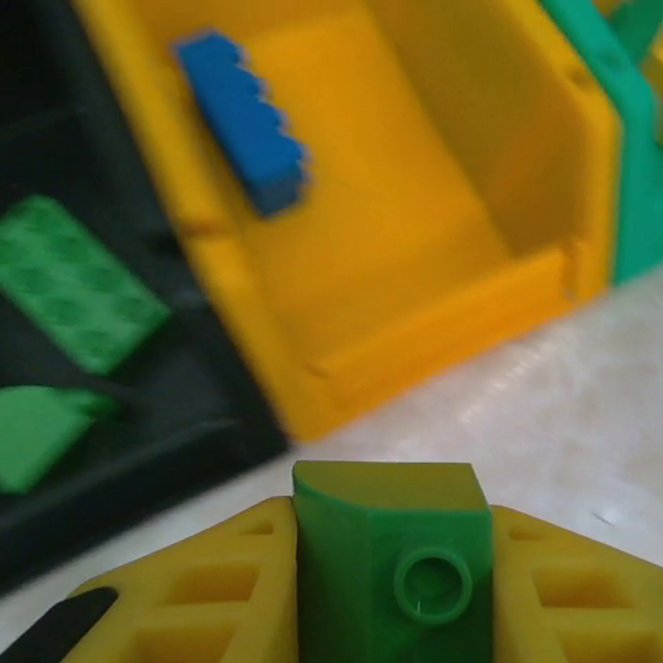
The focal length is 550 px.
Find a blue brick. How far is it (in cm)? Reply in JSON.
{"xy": [246, 123], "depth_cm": 19.1}
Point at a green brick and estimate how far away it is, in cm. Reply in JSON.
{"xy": [49, 265], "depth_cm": 18.4}
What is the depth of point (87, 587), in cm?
6.4
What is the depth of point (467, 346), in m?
0.179
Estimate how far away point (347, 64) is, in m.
0.237
